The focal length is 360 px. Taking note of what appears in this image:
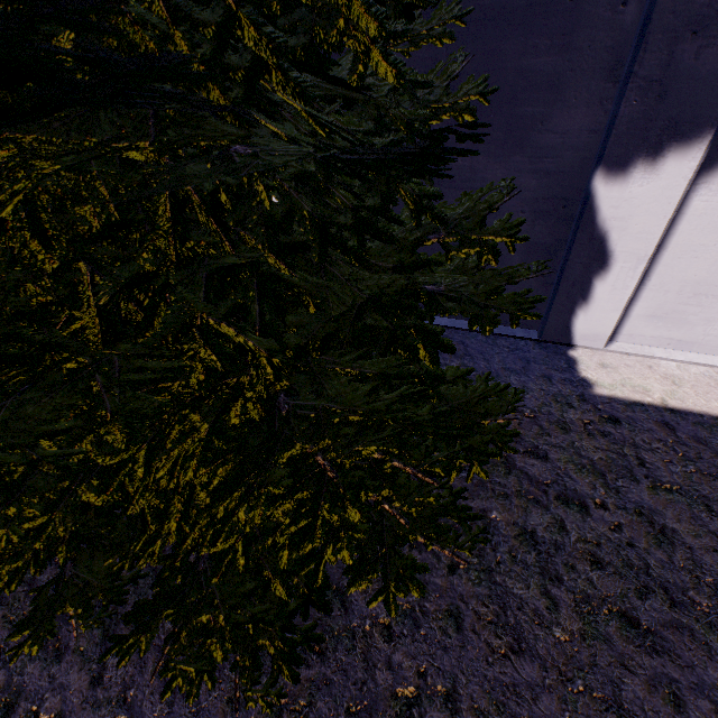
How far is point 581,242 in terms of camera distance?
476 centimetres

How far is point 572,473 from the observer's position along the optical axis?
14.3 feet

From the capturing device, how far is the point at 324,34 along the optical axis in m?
1.65

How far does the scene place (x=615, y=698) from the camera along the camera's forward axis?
298 centimetres

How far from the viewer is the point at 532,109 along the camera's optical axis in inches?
164

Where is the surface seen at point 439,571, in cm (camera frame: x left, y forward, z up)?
(-84, 376, -223)

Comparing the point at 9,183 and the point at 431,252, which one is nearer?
the point at 9,183

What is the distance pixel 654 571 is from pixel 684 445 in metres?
1.77

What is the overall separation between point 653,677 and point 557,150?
17.7 ft

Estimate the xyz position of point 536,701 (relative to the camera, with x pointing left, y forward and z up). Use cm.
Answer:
(-149, 301, -288)

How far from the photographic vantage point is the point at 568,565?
3.69 m

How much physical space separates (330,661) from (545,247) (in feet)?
18.4

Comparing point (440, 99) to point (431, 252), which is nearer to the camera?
point (440, 99)

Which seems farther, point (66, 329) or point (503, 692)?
point (503, 692)

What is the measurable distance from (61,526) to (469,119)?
4619 millimetres

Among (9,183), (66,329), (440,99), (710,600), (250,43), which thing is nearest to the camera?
(250,43)

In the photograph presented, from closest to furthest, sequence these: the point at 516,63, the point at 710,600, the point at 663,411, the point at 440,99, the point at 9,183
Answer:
the point at 9,183 < the point at 440,99 < the point at 710,600 < the point at 516,63 < the point at 663,411

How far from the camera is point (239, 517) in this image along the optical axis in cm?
141

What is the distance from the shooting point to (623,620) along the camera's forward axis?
131 inches

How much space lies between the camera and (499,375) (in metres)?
5.59

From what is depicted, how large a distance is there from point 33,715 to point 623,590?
18.4 feet

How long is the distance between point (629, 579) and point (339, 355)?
3.80 meters

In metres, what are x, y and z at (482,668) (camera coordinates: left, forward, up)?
(-1.10, 3.19, -2.75)
